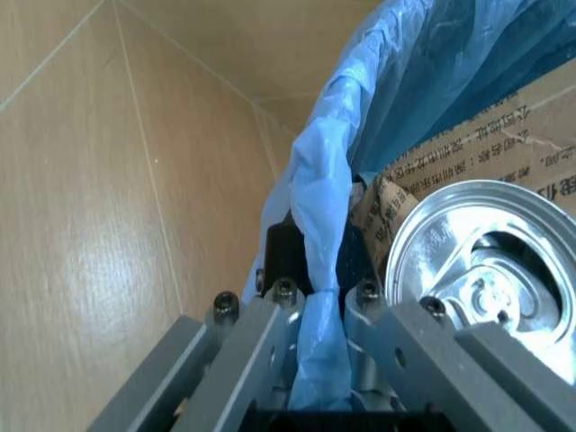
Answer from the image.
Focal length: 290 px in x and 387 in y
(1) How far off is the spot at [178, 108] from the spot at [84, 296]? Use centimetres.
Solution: Roughly 18.3 cm
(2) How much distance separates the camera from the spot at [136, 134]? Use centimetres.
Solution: Roughly 32.2 cm
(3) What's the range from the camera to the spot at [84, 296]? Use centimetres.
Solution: Roughly 26.4 cm
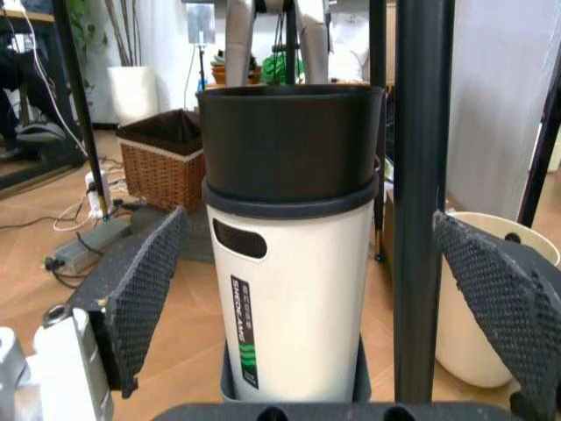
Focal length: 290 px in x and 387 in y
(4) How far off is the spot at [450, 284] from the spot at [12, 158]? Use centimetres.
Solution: Roughly 275.1 cm
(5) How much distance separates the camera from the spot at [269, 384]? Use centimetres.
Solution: Roughly 34.2 cm
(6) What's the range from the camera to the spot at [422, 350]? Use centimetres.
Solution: Roughly 28.6 cm
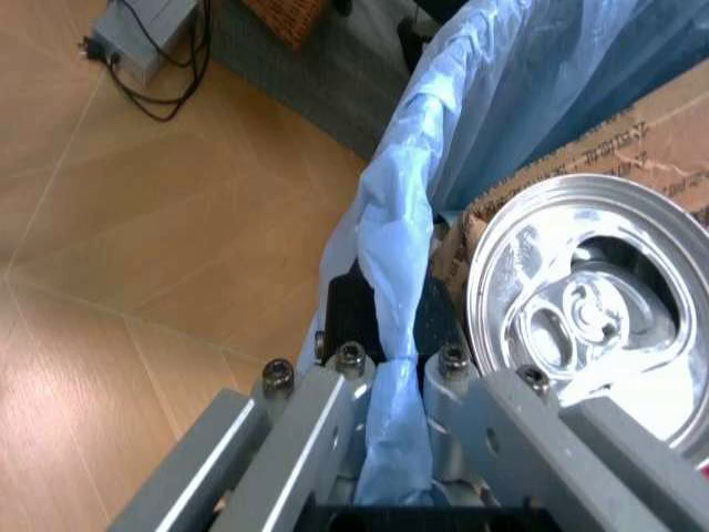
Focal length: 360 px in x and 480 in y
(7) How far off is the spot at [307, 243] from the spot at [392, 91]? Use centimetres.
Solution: Roughly 51.2 cm
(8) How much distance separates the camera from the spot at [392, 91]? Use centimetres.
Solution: Roughly 119.7 cm
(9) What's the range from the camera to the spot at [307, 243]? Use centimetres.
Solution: Roughly 99.4 cm
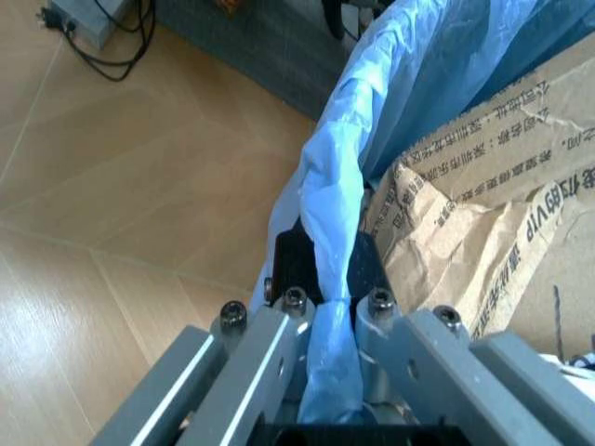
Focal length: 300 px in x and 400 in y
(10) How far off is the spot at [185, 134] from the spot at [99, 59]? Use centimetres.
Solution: Roughly 27.0 cm
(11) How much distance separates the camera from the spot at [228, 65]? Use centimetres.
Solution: Roughly 106.4 cm
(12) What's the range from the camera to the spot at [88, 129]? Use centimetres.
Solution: Roughly 78.6 cm
